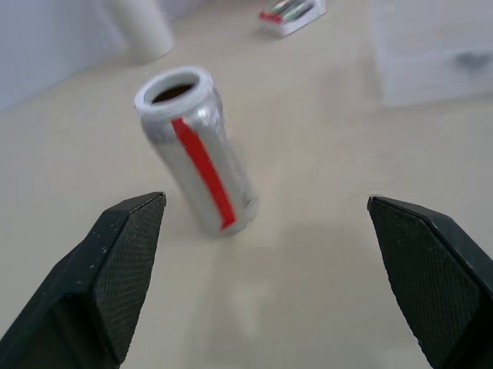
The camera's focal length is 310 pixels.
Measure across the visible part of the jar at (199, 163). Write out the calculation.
Physical span: about 10.8 cm
Edges: (166, 72), (226, 234)
Span in pixels = sqrt((226 - 166)^2 + (234 - 72)^2) = 173 px
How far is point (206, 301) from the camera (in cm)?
17.8
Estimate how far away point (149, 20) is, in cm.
47.9
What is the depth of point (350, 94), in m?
0.268
